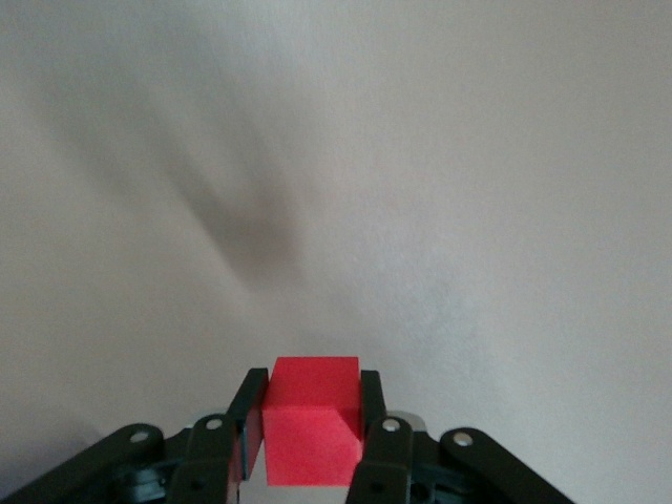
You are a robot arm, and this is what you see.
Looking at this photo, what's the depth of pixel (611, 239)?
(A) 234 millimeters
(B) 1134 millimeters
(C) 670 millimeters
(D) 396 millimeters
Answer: A
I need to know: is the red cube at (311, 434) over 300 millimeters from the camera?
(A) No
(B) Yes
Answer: A
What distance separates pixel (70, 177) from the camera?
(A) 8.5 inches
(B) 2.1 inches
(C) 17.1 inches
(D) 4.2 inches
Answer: A
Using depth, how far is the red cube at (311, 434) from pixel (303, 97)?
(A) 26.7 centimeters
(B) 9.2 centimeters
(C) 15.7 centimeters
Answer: C
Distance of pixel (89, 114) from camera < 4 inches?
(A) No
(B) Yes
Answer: A
